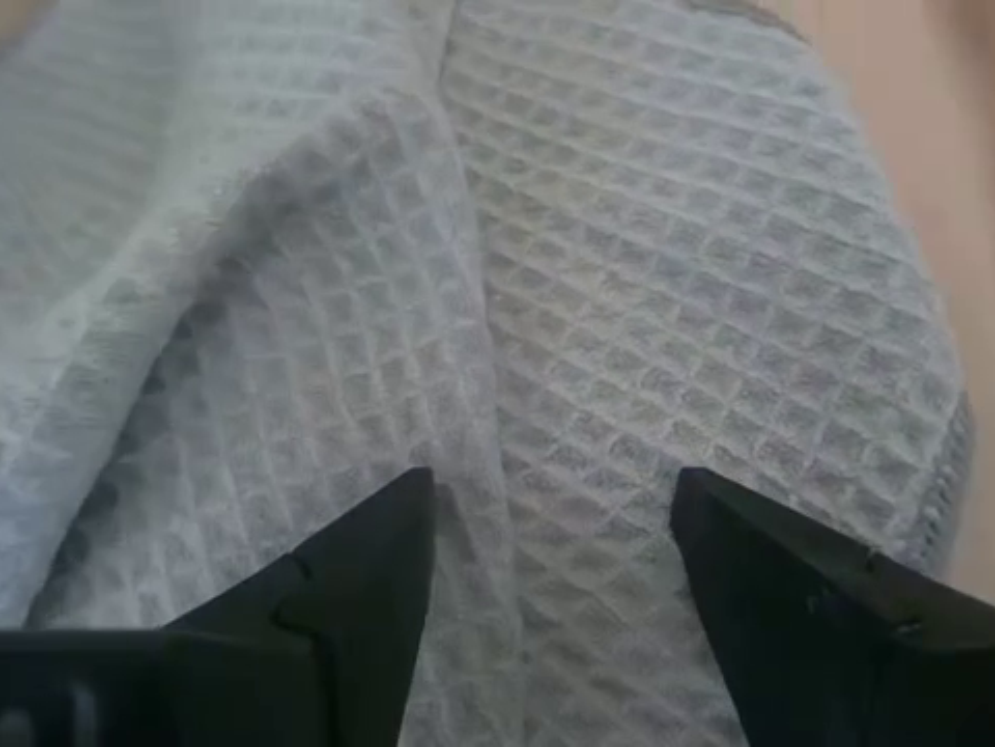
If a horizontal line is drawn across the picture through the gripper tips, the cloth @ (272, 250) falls above it.
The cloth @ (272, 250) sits 6.9 cm from the gripper's fingertips.
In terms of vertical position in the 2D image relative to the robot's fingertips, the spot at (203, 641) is further down.
